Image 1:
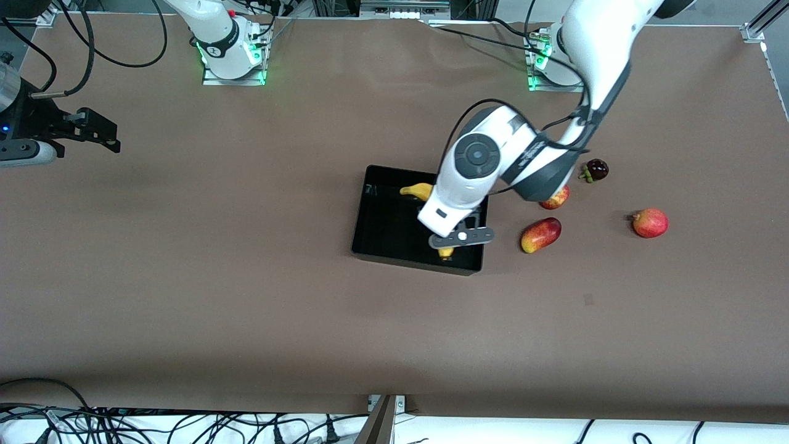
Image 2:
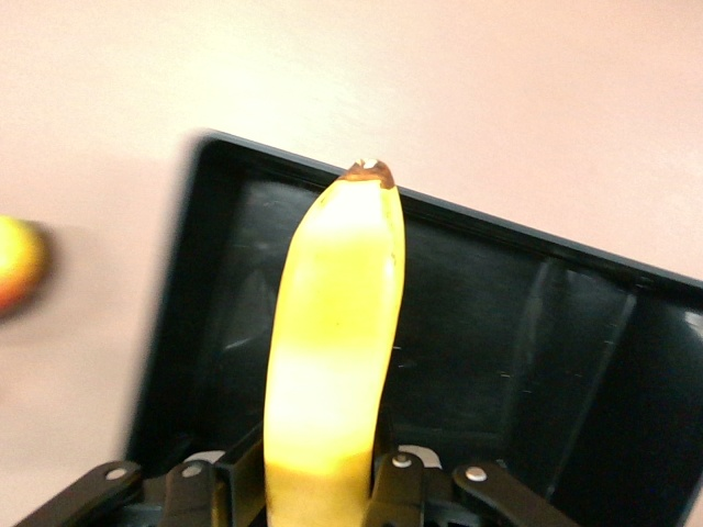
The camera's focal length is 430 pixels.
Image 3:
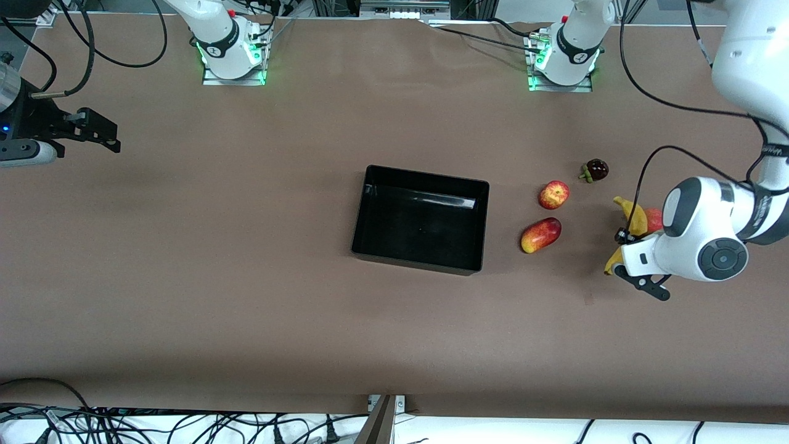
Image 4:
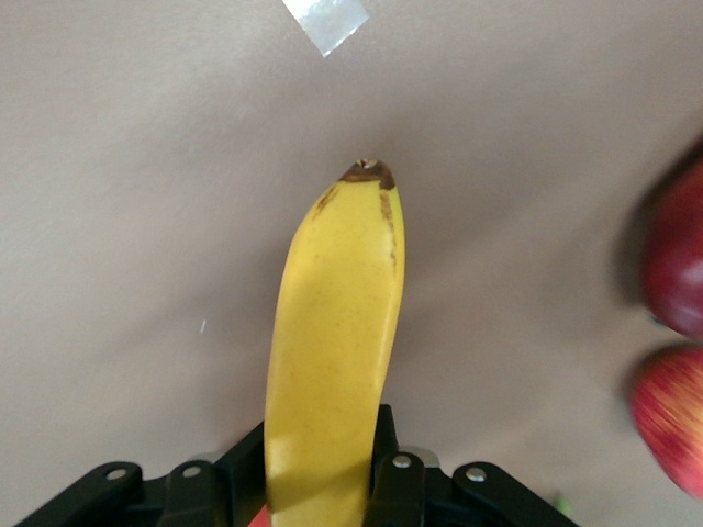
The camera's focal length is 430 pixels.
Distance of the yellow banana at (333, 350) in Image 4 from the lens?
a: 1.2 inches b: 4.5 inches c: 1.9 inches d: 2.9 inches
b
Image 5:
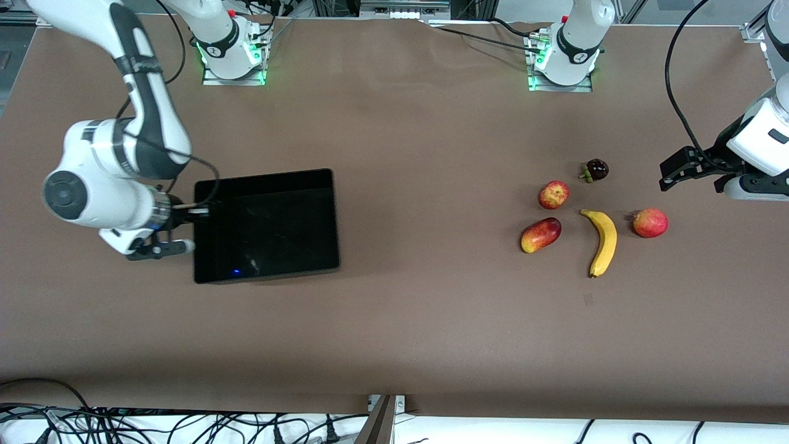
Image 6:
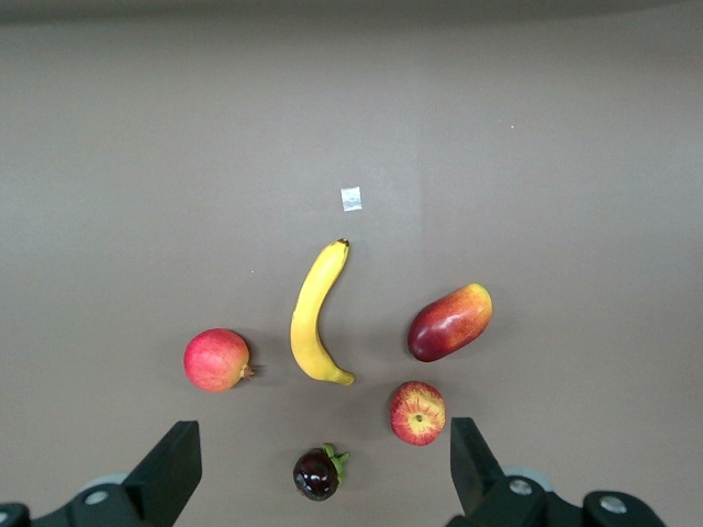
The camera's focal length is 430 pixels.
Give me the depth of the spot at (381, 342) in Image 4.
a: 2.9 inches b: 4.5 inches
b
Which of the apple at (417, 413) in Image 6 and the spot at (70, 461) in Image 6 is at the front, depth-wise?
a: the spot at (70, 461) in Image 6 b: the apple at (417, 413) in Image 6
b
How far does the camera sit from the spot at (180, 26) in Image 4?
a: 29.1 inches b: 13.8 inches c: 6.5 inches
c
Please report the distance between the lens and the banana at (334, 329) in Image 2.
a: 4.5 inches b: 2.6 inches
a
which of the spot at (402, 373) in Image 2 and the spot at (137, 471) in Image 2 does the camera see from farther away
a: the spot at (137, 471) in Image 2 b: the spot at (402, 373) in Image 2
b
